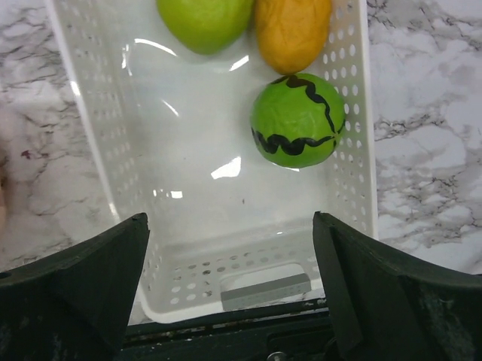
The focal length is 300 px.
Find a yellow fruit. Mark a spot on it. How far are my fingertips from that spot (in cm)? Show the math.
Where the fingertips would meet: at (231, 221), depth ≈ 14.9 cm
Yellow fruit: at (291, 26), depth ≈ 22.6 cm
Ahead = object depth − fingertip depth = 22.6 − 14.9 = 7.7 cm
Right of the fingertips ≈ 4.3 cm
Down from the fingertips ≈ -14.0 cm
Distance = √(ahead² + right² + down²) = √(7.7² + 4.3² + (-14.0)²) = 16.5 cm
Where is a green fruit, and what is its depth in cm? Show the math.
Pixel: (298, 112)
Opposite edges: (297, 74), (297, 168)
Span in the image = 168 − 74 = 94 px
Actual span ≈ 7.6 cm
Distance from the camera = focal length × actual span / span in the image = 300 × 7.6 / 94 = 24.3 cm
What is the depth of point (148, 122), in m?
0.284
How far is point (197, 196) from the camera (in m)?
0.310
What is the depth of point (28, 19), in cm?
25.3
